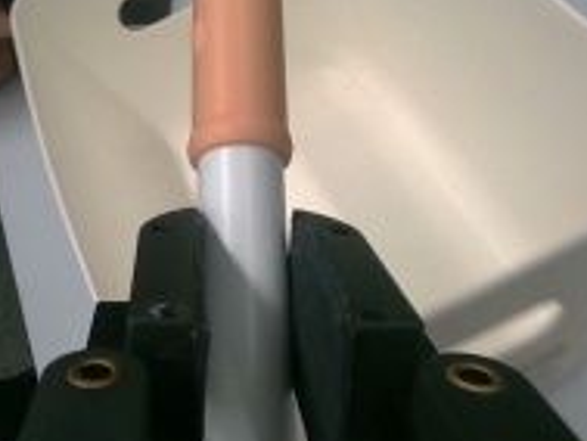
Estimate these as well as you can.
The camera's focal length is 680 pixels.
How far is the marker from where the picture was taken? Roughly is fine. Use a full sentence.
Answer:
The marker sits 0.11 m from the camera.
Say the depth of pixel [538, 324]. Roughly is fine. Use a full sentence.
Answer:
From the lens, pixel [538, 324] is about 0.24 m away.
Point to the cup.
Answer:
I'd need a view that shows the cup, and this one doesn't.
